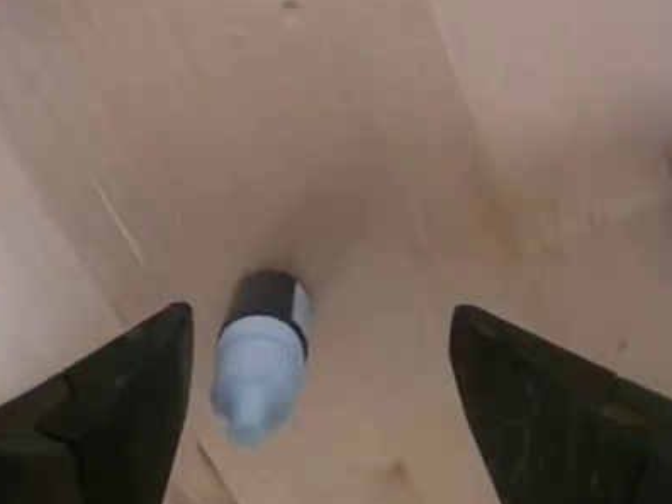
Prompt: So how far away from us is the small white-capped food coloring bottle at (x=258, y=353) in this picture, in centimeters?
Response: 9.6 cm.

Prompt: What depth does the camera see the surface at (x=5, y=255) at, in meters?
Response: 0.115 m.

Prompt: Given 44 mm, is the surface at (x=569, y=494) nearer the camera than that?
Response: No.

